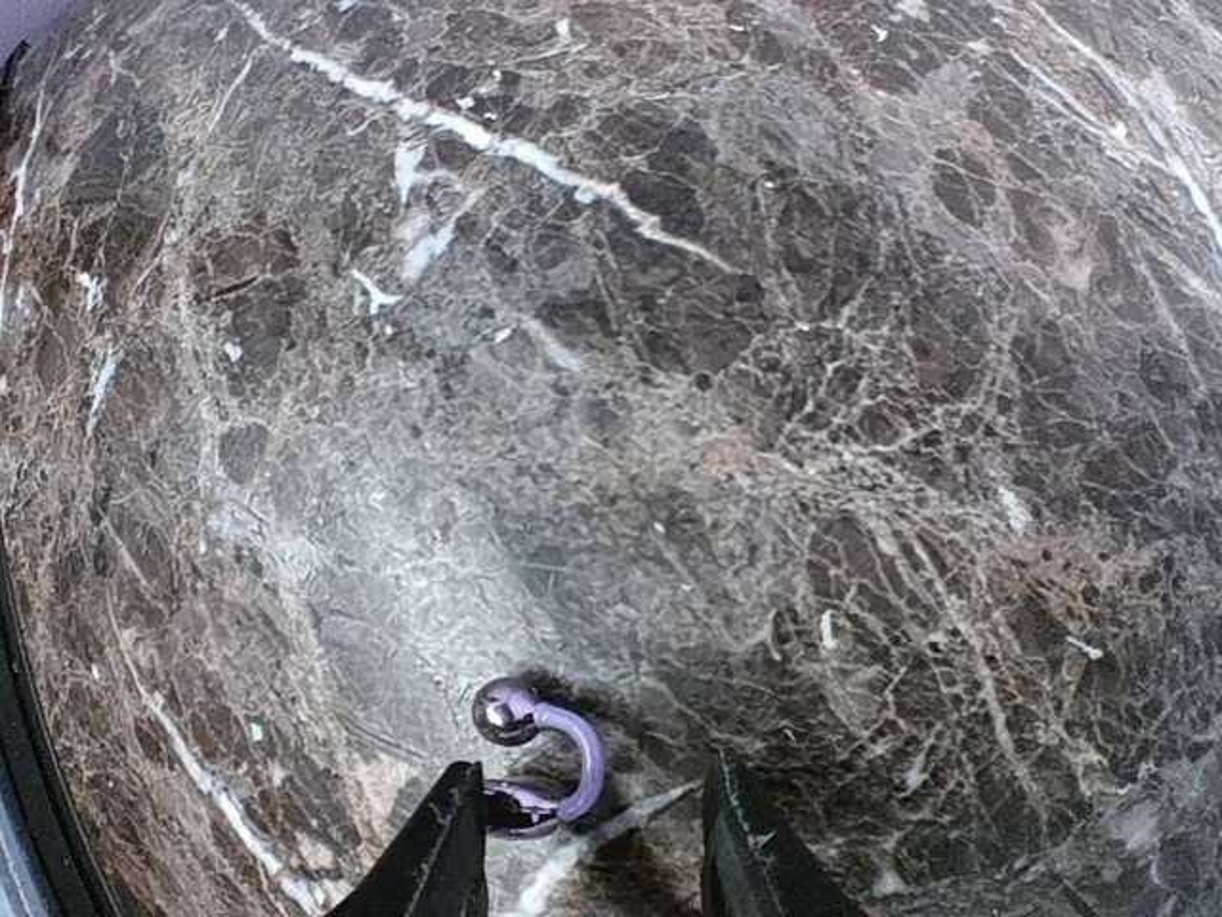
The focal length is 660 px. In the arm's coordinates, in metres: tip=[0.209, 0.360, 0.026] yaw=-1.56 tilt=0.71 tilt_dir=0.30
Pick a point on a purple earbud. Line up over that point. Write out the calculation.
Purple earbud: at (527, 807)
Spot straight below the gripper: (614, 772)
Offset right in the picture ~ -0.015 m
Offset up in the picture ~ -0.007 m
Picture right, in the arm's axes = (cos(yaw), sin(yaw)) = (cos(-1.56), sin(-1.56)) = (0.011, -1.000)
Picture up, in the arm's axes = (-sin(yaw), cos(yaw)) = (1.000, 0.011)
Move = offset right * picture right + offset up * picture up = -0.015 * (0.011, -1.000) + (-0.007) * (1.000, 0.011) = (-0.007, 0.015) m
Goal = tip + move = (0.209, 0.360) + (-0.007, 0.015) = (0.202, 0.375) m
Length of the move = sqrt((-0.007)**2 + 0.015**2) = 0.017 m
Lined up to begin with (within 0.02 m)? 0.017 < 0.02, so yes
